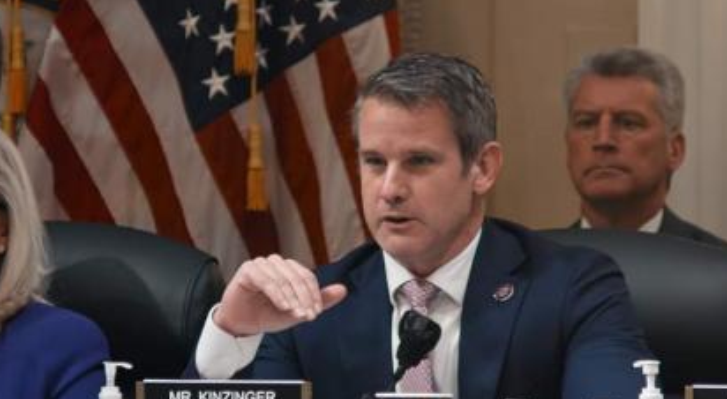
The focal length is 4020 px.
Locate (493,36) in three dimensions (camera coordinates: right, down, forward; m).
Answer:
(0.34, -0.43, 10.51)

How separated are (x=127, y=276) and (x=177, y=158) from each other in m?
2.78

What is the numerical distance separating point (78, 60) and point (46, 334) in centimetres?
314

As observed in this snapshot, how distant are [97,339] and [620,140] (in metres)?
2.67

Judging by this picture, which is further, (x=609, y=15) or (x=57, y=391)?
(x=609, y=15)

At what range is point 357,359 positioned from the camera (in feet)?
20.9

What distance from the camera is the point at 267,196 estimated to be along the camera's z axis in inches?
389

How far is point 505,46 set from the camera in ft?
34.5

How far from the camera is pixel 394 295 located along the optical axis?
6521 mm

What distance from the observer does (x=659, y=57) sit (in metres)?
9.22

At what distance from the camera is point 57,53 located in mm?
9670

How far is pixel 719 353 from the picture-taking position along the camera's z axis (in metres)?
6.54

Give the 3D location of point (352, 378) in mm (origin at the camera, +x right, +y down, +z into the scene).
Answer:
(-18, 283, 6356)

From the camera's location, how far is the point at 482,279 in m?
6.48

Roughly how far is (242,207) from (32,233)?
9.65 ft

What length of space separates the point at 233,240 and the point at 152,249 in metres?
2.71

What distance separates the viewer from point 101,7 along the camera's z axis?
9715 millimetres

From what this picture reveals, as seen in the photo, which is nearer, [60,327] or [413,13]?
[60,327]

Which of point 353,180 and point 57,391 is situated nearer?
point 57,391

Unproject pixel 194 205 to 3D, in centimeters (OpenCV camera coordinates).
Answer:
(-41, 1, 970)

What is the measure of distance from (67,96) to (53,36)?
149 mm
